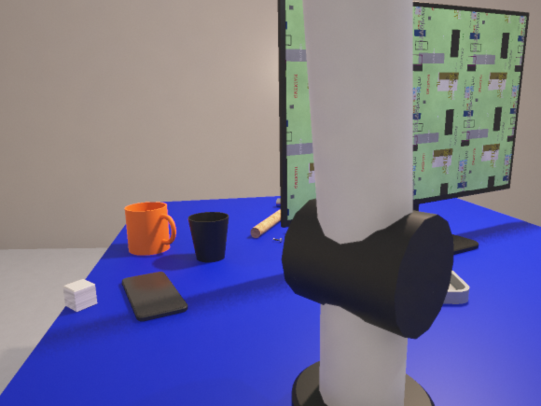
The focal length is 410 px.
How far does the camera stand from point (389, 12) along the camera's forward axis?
257 millimetres

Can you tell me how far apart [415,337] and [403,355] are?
3.5 centimetres

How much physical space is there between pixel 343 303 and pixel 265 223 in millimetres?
652

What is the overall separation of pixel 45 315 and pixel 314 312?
201.6 cm

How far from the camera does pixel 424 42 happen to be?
0.785 metres

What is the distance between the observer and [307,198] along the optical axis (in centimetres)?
71.7

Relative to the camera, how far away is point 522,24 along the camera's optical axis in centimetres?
91.0

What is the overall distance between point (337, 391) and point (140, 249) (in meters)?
0.580

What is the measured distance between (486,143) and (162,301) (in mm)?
752

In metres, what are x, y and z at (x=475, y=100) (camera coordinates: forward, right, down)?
(0.882, 0.416, -0.209)

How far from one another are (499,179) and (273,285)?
2.012 feet

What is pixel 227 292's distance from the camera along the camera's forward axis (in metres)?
0.650

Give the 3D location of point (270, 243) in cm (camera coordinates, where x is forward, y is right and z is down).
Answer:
(89.3, -0.3, 8.8)

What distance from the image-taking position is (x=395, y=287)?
0.276m

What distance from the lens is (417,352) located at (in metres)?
0.495

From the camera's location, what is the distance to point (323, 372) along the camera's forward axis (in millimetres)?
355

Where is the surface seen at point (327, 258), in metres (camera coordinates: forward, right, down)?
(0.312, 0.042, 0.042)

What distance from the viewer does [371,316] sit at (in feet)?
0.986
